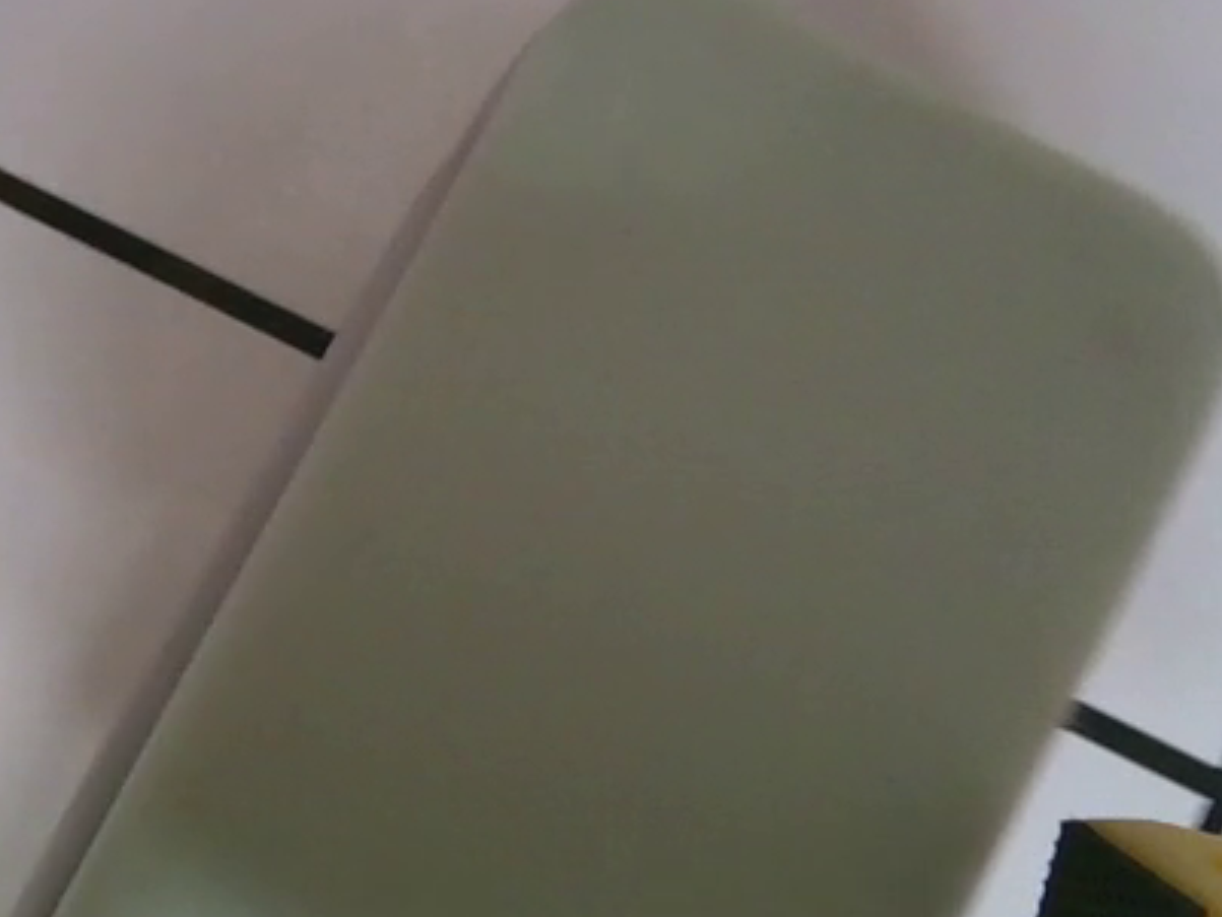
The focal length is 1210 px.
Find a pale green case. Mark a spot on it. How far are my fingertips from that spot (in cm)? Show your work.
Where the fingertips would meet: at (460, 878), depth: about 9.4 cm
Pale green case: at (693, 616), depth: about 10.0 cm
Ahead = object depth - fingertip depth = 10.0 - 9.4 = 0.6 cm
Right of the fingertips: about 1.9 cm
Down from the fingertips: about -1.9 cm
Total distance = sqrt(ahead^2 + right^2 + down^2) = sqrt(0.6^2 + 1.9^2 + (-1.9)^2) = 2.8 cm
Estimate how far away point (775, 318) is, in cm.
10.2
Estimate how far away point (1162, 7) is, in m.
0.149
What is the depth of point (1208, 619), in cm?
14.5
